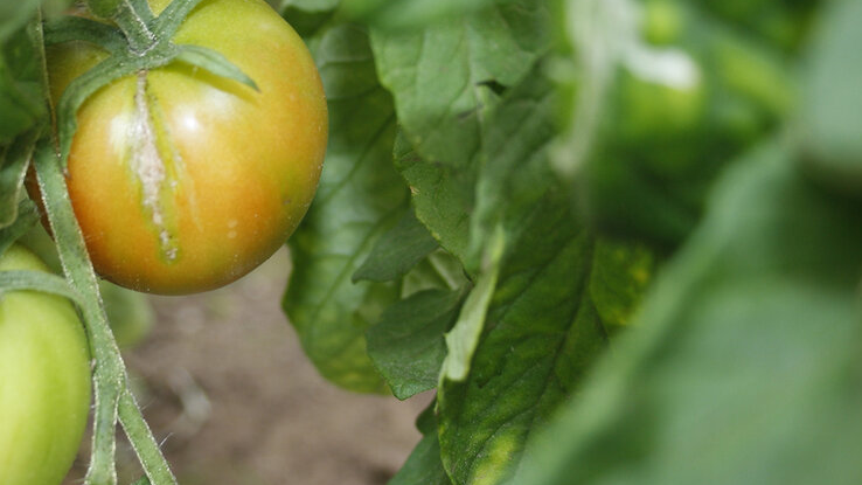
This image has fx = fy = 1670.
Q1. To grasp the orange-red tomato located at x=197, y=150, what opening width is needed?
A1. 67 mm

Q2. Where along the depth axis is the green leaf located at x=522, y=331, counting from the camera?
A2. 337 mm

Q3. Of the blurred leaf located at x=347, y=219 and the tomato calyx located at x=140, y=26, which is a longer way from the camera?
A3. The blurred leaf

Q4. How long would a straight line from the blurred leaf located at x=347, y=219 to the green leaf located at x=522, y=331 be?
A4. 120 mm

